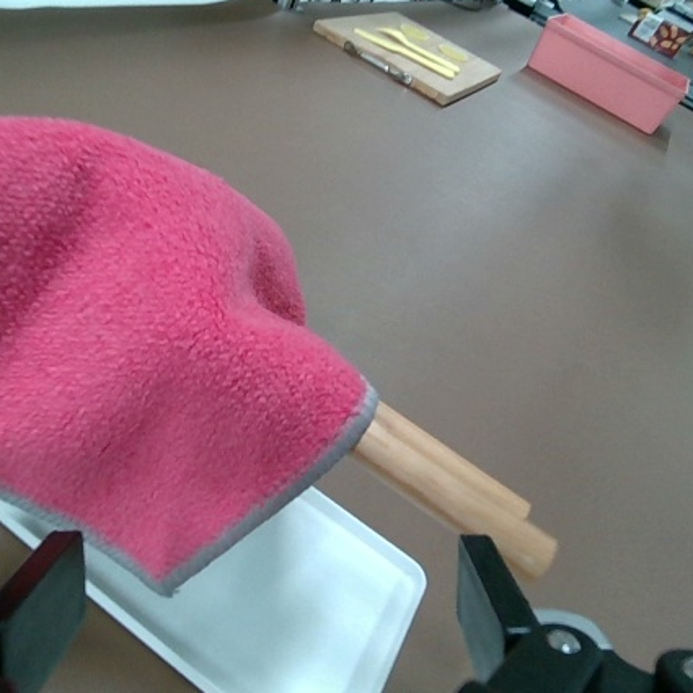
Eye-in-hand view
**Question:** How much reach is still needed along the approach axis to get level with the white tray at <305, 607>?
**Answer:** 0.110 m

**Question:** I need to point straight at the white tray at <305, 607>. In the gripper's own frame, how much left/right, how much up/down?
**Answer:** 0.007 m to the right and 0.081 m down

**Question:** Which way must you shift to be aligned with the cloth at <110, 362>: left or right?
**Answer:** left

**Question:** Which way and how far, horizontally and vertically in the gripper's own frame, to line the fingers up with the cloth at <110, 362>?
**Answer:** 0.045 m to the left and 0.047 m up

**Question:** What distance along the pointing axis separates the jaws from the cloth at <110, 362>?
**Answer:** 0.011 m

